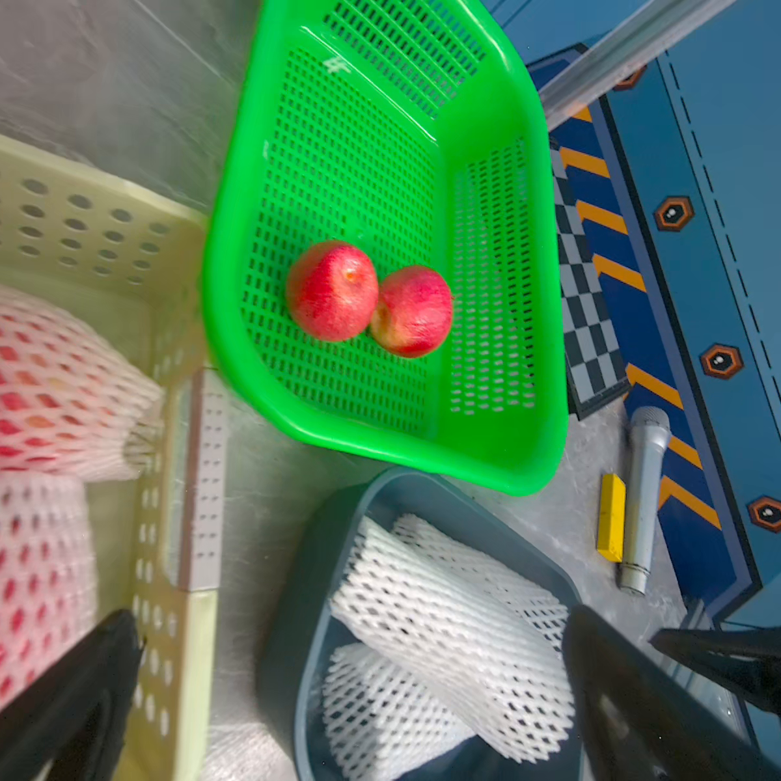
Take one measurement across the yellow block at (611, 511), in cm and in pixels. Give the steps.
Physical span ~ 9.3 cm
Edge pixels: (608, 560), (615, 475)
Span in the image = sqrt((615 - 608)**2 + (560 - 475)**2) = 85 px
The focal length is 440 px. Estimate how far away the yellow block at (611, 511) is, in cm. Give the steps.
Depth = focal length * physical span / span in the image = 440 * 9.3 / 85 = 48.1 cm
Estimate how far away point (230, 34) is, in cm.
32.4
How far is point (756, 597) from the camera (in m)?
0.603
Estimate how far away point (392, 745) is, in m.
0.237
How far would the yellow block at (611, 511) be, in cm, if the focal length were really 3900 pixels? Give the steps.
Depth = focal length * physical span / span in the image = 3900 * 9.3 / 85 = 426.7 cm
